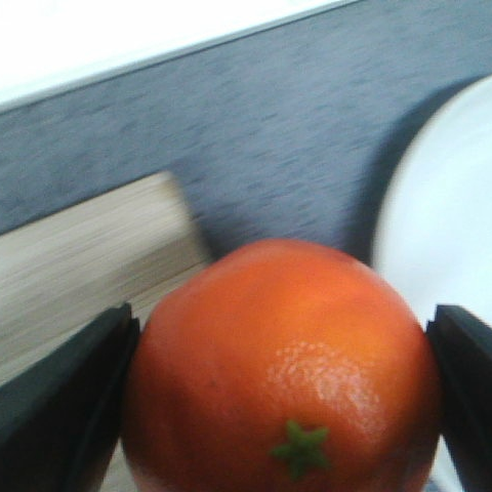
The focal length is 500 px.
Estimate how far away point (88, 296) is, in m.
0.159
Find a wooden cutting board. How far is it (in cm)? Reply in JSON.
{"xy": [30, 286], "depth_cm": 15.4}
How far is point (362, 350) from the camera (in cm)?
8.7
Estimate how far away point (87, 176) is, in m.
0.180
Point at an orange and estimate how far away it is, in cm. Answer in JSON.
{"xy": [283, 374], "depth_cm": 8.2}
